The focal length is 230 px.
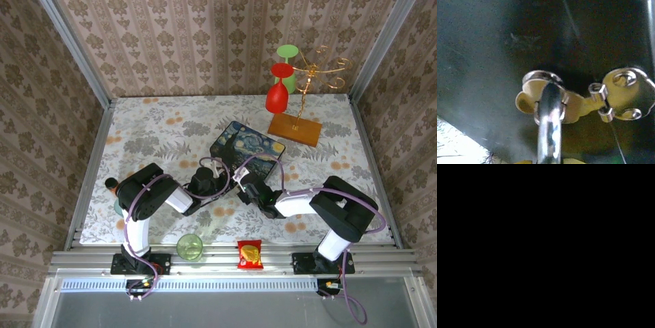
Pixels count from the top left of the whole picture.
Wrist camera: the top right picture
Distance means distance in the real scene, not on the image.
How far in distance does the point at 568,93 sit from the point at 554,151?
0.058 feet

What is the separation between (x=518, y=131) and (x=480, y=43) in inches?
2.04

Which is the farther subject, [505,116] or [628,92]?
[505,116]

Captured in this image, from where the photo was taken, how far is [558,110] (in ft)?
0.218

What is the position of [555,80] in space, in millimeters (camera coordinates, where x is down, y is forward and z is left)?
(-1, 68, -3)

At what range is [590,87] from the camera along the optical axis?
0.068 metres

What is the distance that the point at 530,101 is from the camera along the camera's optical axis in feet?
0.244

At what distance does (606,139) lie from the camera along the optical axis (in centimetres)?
9.6

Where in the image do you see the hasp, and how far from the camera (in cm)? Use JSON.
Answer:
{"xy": [573, 108], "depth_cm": 7.4}

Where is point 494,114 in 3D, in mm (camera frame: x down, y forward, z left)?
(13, 91, 20)

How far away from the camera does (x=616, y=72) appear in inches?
2.49

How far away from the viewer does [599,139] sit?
0.319 feet

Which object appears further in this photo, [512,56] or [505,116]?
[505,116]

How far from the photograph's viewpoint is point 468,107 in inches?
3.56

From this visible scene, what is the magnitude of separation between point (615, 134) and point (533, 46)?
54 millimetres

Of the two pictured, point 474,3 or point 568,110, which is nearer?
point 474,3

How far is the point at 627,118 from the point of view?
0.250 ft
